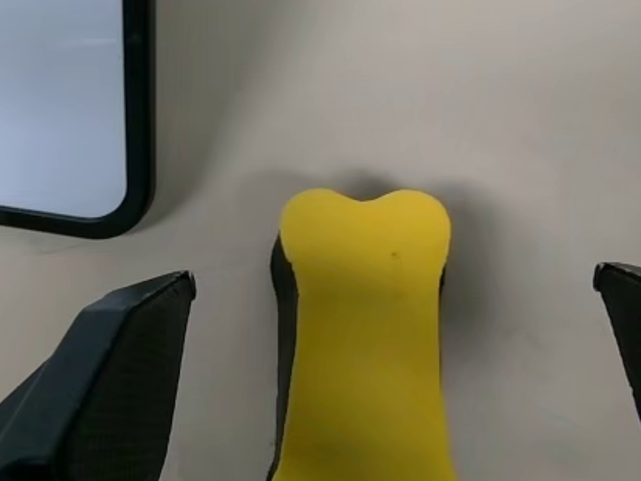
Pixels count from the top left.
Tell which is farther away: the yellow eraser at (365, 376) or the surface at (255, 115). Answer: surface at (255, 115)
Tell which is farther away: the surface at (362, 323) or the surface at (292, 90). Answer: surface at (292, 90)
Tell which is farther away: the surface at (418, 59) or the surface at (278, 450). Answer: surface at (418, 59)
